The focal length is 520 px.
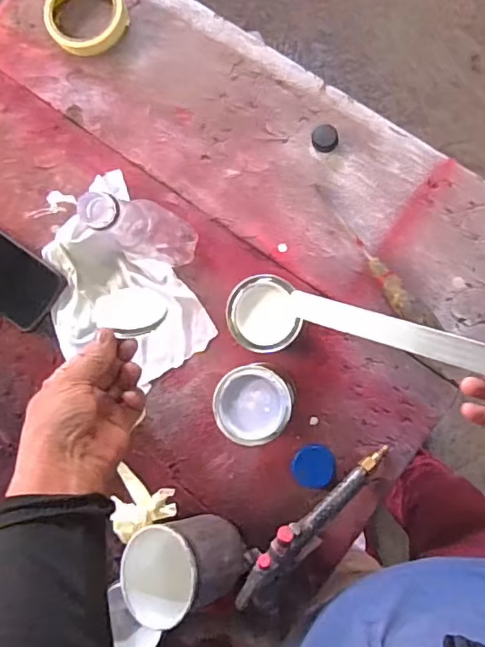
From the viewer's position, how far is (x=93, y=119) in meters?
0.629

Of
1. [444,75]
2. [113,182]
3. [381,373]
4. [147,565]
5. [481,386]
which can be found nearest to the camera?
[481,386]

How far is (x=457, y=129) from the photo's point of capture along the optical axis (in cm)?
117.9

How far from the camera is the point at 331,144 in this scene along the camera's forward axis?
568 mm

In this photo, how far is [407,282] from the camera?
53.4 centimetres

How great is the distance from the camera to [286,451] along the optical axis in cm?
57.3

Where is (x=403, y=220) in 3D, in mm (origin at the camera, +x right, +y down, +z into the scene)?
(178, -114, 560)

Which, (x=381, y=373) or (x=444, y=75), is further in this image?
(x=444, y=75)

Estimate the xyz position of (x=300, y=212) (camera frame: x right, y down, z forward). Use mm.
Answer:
(66, -125, 576)

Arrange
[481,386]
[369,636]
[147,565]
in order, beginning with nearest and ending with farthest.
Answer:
[369,636] < [481,386] < [147,565]

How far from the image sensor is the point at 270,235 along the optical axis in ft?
1.917

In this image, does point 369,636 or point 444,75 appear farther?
point 444,75

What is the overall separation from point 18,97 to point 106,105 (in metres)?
0.117

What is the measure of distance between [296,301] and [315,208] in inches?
5.04

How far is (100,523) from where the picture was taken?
14.95 inches

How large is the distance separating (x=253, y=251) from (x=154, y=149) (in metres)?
0.170

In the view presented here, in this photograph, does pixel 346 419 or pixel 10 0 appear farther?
pixel 10 0

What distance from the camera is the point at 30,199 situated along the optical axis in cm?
64.2

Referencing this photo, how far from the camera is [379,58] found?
1.196m

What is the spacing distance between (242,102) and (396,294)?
0.288m

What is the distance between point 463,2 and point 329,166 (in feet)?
3.181

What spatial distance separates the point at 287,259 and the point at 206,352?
0.454 feet

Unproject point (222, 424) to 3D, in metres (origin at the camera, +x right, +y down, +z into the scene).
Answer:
(-0.018, 0.097, 0.521)
